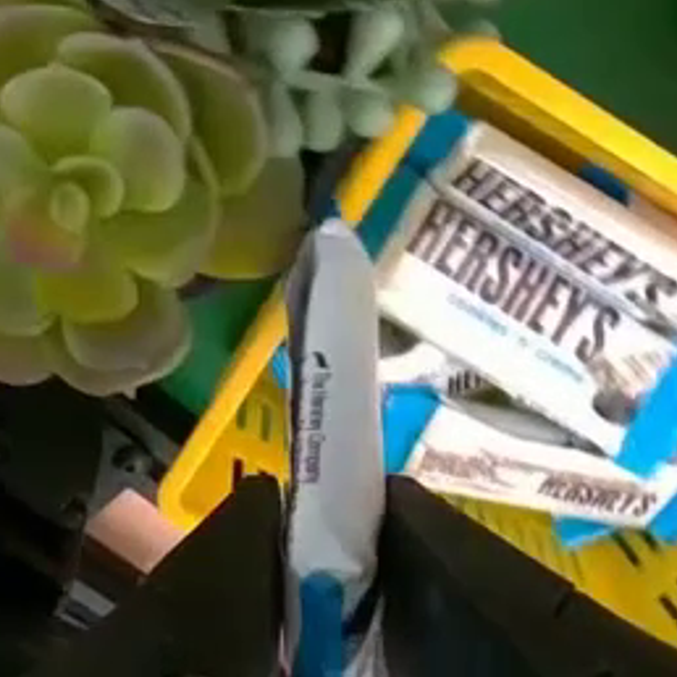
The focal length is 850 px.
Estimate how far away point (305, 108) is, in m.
0.13
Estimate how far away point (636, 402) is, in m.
0.19
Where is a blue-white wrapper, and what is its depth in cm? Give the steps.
Pixel: (334, 502)
Endpoints: (289, 495), (384, 495)
Size in pixels = 384 - 289 = 95 px
Actual size: about 1.0 cm
Depth = focal length * actual size / size in pixels = 850 * 1.0 / 95 = 8.9 cm
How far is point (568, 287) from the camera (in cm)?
18.3
